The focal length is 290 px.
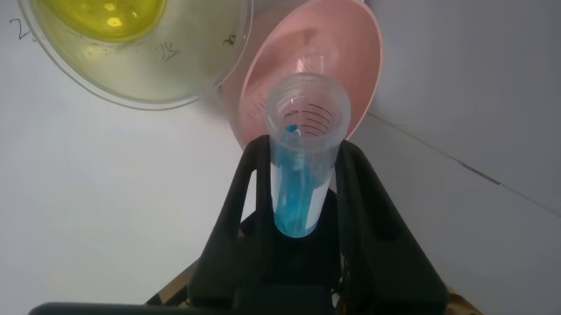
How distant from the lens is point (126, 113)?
221 millimetres

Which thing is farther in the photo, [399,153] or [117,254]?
[399,153]

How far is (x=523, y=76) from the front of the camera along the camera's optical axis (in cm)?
23.2

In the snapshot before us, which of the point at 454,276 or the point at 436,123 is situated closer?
the point at 436,123

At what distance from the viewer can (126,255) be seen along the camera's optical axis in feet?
0.97

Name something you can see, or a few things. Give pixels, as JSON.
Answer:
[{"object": "blue tube", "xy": [301, 166]}]

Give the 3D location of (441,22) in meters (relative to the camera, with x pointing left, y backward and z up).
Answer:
(-0.148, -0.257, 0.126)

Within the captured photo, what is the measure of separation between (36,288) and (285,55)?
1.017 ft

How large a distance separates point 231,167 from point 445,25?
0.25m

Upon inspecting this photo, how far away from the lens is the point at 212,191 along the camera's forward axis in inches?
12.75

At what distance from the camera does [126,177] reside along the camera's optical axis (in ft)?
0.82

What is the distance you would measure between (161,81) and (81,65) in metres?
0.05

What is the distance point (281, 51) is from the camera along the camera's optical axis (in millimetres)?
261

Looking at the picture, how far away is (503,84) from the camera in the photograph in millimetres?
249

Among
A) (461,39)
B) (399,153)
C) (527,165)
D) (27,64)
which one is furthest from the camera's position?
(399,153)

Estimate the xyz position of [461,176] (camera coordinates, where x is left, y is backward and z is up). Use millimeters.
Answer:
(-240, -371, -21)

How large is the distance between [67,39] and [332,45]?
0.21m

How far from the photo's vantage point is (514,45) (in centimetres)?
22.2
